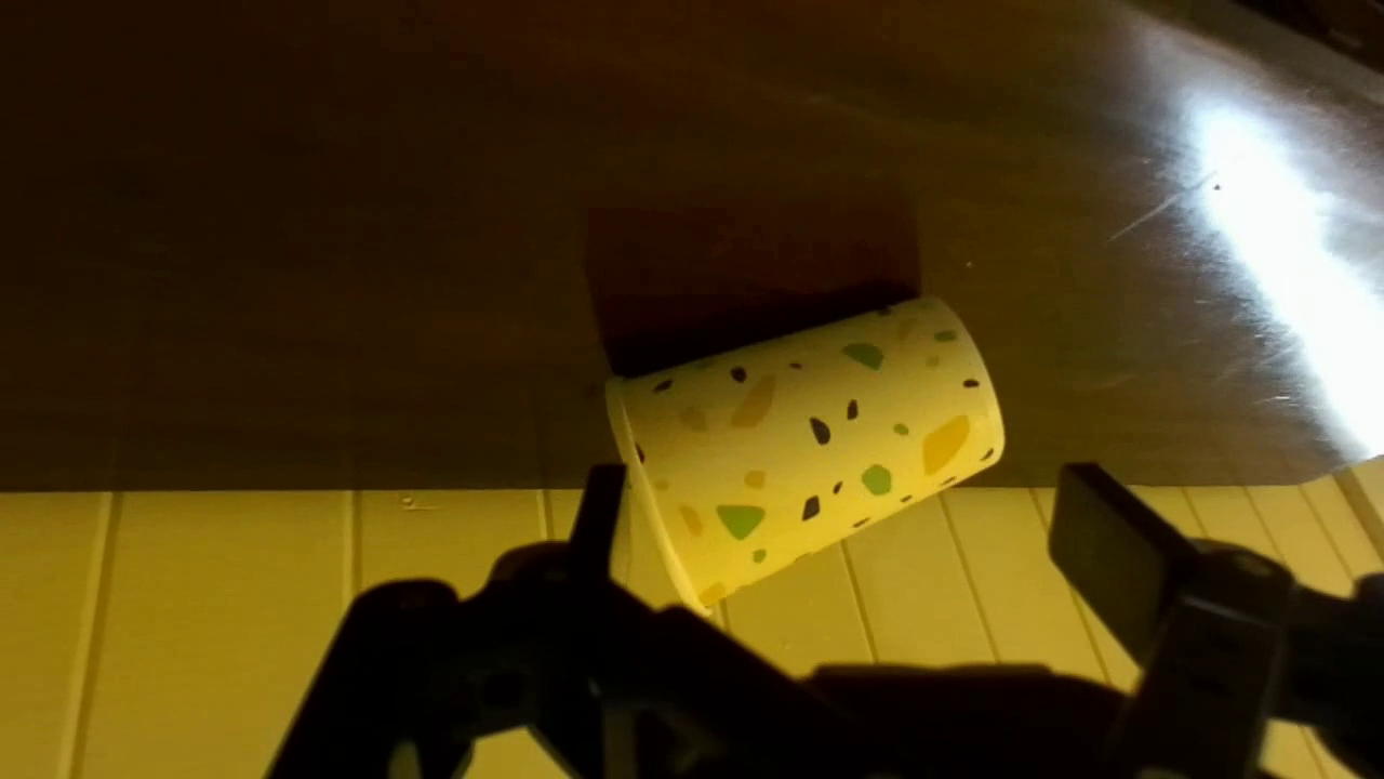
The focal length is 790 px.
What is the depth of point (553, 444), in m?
0.317
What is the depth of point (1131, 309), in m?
0.307
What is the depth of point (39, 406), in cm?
22.8
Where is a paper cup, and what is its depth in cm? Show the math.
Pixel: (800, 434)
Endpoints: (771, 341), (851, 531)
Span in the image = sqrt((851 - 771)^2 + (531 - 341)^2) = 206 px
Actual span ≈ 6.3 cm
Depth = focal length * actual span / span in the image = 790 * 6.3 / 206 = 24.2 cm
